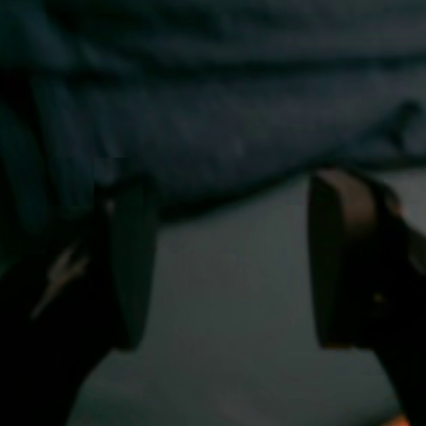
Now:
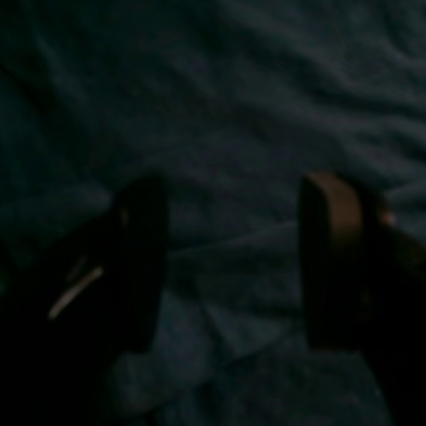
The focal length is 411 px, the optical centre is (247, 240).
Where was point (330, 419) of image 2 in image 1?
[248, 394]
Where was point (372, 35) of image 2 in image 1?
[296, 94]
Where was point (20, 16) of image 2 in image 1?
[25, 60]
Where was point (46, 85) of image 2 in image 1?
[37, 109]
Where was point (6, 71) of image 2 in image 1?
[8, 96]
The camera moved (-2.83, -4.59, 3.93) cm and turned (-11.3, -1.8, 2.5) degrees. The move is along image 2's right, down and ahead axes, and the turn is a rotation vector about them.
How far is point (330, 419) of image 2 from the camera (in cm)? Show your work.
Same point in image 1: (248, 394)
Lens distortion: small
Without the rotation = (248, 394) rotated by (11.3, 1.8, -2.5) degrees = (265, 307)
Parallax in y = 307 − 419 = -112 px
Pixels from centre = 307 − 240 = 67 px
Depth = (focal length × move down − pixels from centre × move ahead) ÷ parallax = (411 × (-4.59) − 67 × 3.93) ÷ (-112) = (-1886.49 − 263.31) ÷ (-112) = -2149.8 ÷ (-112) = 19.2 cm
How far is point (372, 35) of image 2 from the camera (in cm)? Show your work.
Same point in image 1: (296, 94)
Lens distortion: small
Without the rotation = (296, 94) rotated by (11.3, 1.8, -2.5) degrees = (306, -9)
Parallax in x = 306 − 372 = -66 px
Pixels from centre = 306 − 247 = 59 px
Depth = (focal length × move right − pixels from centre × move ahead) ÷ parallax = (411 × (-2.83) − 59 × 3.93) ÷ (-66) = (-1163.13 − 231.87) ÷ (-66) = -1395 ÷ (-66) = 21.1 cm
